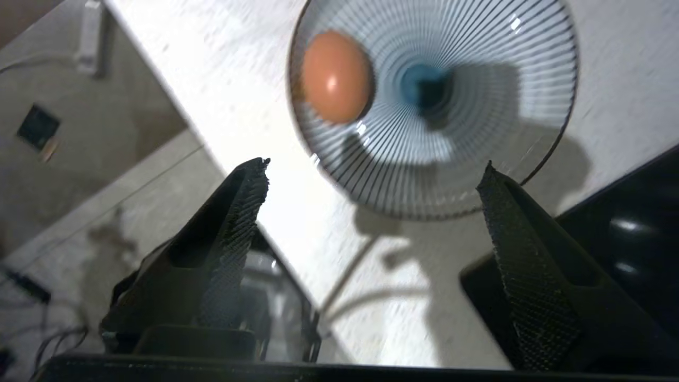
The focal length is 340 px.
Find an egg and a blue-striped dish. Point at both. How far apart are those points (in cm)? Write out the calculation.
Egg: pixel (336, 65), depth ≈ 19.0 cm
Blue-striped dish: pixel (475, 57), depth ≈ 21.8 cm
Offset across the image ≈ 9.0 cm
Depth offset = 21.8 - 19.0 = 2.8 cm
Straight-line distance = √(offset across the image² + depth offset²) = √(9.0² + 2.8²) = 9.4 cm
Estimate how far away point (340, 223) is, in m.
0.246
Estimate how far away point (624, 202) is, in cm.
22.0
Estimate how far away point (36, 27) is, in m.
1.075
